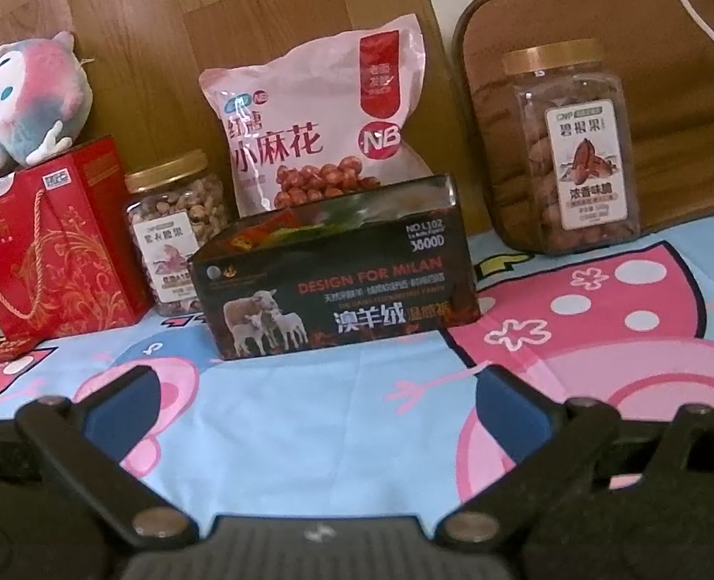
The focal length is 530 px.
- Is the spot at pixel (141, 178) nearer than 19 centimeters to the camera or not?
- No.
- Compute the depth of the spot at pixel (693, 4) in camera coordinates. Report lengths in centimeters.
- Looks like 42.0 centimeters.
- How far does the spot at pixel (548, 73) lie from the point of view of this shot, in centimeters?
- Around 36.7 centimeters.
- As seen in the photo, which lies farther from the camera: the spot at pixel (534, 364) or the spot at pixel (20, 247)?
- That would be the spot at pixel (20, 247).
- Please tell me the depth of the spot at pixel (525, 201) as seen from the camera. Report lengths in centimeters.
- About 51.3 centimeters from the camera.
